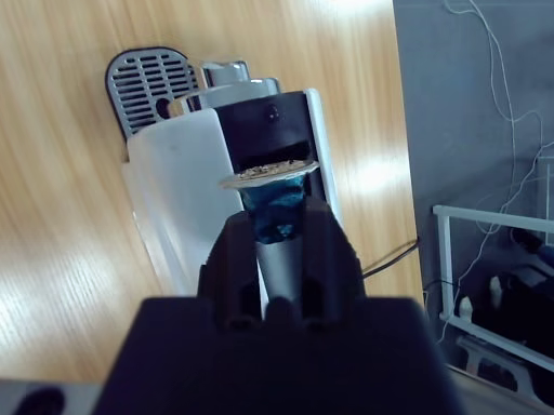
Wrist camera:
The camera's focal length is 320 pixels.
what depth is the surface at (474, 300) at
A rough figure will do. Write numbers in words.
eighty-five inches
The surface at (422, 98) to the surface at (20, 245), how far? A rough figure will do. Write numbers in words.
seventy inches
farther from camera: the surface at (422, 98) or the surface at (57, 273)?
the surface at (422, 98)
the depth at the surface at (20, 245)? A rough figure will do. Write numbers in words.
eleven inches
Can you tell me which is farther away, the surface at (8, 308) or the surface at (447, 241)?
the surface at (447, 241)
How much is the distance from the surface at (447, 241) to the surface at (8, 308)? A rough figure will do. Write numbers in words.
seventy-seven inches
